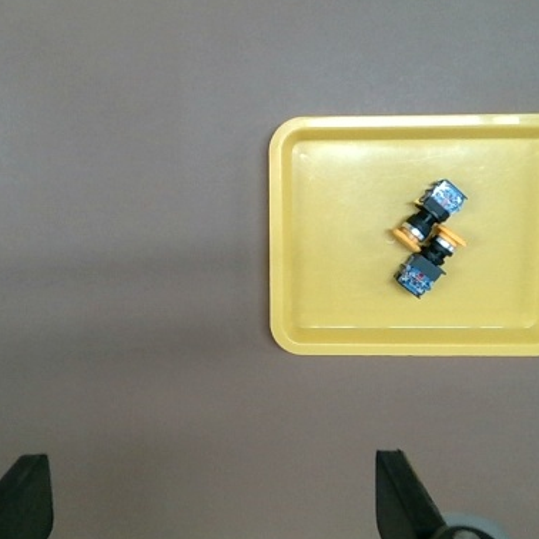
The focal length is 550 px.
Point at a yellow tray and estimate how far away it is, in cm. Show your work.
Pixel: (347, 176)
Opposite edges: (427, 116), (427, 354)
Apparent span = 354 - 116 = 238 px
Actual span ≈ 26.3 cm
Depth = focal length · actual span / apparent span = 550 · 26.3 / 238 = 60.8 cm
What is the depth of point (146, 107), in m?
0.621
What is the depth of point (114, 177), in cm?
63.5
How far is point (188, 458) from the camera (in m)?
0.686
